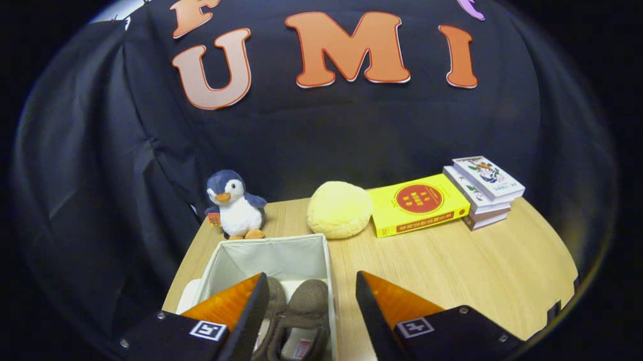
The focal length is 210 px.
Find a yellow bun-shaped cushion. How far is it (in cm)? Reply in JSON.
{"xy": [339, 208], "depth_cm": 46.0}
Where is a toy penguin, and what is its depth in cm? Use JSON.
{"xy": [239, 206], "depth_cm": 52.8}
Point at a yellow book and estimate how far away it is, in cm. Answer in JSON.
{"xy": [424, 202], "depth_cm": 49.7}
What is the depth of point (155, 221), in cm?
70.0
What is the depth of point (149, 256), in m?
0.667
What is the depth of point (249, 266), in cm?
37.8
